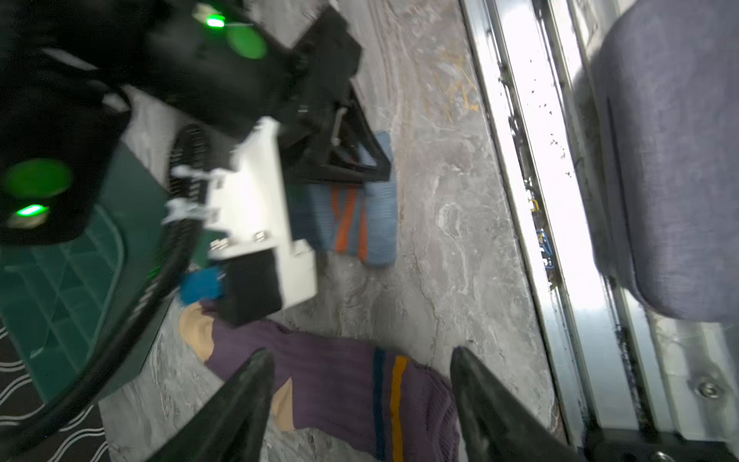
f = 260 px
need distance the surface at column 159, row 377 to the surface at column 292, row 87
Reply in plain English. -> About 46.4 cm, straight-line.
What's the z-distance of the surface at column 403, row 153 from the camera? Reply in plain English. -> It's roughly 22.0 cm from the lens.
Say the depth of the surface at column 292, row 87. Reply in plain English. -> The depth is 13.5 cm.
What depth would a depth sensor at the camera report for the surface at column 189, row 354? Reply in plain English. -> It's roughly 35.4 cm from the lens.
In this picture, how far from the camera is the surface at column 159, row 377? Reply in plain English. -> Maybe 38.5 cm.
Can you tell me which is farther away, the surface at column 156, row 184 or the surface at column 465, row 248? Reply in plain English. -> The surface at column 156, row 184 is further.
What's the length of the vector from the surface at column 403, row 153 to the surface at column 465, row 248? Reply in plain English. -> Approximately 8.9 cm.
